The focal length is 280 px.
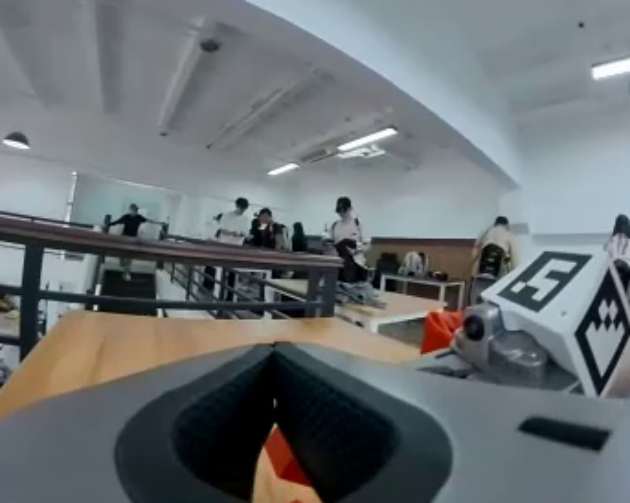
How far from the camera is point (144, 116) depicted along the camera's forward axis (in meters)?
4.538

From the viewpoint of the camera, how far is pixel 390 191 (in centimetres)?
527.9

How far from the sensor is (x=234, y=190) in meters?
5.853

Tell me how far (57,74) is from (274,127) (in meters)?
4.144

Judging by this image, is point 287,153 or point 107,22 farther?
point 287,153

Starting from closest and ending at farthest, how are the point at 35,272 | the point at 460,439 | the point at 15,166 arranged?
the point at 460,439
the point at 35,272
the point at 15,166

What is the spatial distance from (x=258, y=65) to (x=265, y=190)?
3.060 meters

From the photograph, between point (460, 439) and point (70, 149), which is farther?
point (70, 149)

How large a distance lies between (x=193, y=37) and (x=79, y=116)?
327.6 cm

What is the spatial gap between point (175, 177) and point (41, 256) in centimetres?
507.7

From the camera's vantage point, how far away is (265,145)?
5.752 meters

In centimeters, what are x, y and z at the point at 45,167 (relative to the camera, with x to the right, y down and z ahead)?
(-502.4, -142.8, 355.2)

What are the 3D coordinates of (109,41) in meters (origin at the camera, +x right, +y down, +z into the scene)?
(-2.768, -2.855, 2.468)

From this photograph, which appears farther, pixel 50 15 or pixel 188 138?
pixel 188 138

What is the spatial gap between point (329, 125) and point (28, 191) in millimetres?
5915

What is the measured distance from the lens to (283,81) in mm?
3629

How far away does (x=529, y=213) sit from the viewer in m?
3.530

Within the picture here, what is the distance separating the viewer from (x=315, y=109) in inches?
169.66

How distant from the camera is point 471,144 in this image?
7.897ft

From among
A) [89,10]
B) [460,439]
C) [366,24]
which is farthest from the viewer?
[89,10]

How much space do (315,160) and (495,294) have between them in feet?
17.330

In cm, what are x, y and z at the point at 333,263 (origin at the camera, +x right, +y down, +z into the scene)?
(9.2, 6.0, 139.4)

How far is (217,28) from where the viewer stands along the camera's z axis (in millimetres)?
2483
